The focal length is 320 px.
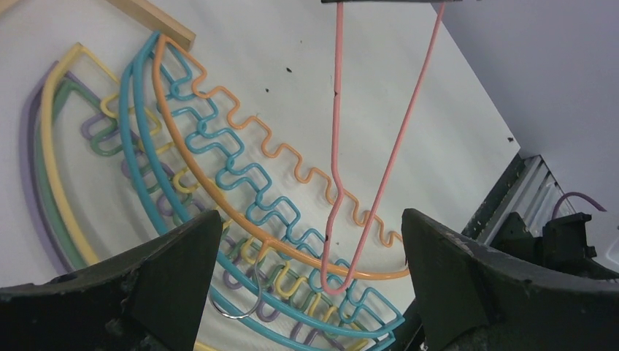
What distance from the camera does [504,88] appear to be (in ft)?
2.22

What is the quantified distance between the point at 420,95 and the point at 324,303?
0.38 metres

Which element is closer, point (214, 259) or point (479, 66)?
point (214, 259)

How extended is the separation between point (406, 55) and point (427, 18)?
0.14 metres

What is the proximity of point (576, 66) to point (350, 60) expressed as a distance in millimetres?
444

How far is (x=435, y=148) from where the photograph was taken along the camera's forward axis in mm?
525

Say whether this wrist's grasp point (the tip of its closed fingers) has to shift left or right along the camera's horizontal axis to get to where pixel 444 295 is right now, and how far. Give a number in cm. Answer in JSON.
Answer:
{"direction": "right", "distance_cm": 4.4}

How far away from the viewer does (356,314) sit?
34.5cm

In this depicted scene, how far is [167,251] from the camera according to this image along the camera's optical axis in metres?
0.10

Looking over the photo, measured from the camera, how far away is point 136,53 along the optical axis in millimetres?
314

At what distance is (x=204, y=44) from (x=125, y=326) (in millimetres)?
357

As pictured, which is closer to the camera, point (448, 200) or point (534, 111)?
point (448, 200)

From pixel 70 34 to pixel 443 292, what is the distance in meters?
0.38

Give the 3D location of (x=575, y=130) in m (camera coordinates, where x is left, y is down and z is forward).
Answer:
(-0.525, -0.092, 0.627)

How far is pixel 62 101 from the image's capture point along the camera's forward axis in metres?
0.28

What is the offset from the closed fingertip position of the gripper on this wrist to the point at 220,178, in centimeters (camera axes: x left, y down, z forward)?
(9.4, -1.6, 17.2)

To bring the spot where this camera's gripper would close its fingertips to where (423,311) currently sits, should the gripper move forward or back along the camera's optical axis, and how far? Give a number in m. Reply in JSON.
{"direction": "back", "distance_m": 0.030}

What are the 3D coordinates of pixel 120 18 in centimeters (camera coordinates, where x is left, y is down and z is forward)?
(20.1, -16.4, 32.5)

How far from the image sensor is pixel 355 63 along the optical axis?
48.4 centimetres

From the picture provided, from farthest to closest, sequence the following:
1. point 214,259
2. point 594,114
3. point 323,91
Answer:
point 594,114 → point 323,91 → point 214,259

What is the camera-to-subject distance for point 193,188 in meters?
0.30

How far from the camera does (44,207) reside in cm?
24.9

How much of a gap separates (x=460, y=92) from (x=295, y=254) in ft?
1.60

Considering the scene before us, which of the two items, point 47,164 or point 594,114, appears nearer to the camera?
point 47,164

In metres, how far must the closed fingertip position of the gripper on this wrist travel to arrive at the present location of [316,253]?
0.22

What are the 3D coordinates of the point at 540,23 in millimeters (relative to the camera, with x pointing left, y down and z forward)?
(-422, -286, 583)

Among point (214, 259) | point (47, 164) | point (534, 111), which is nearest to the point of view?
point (214, 259)
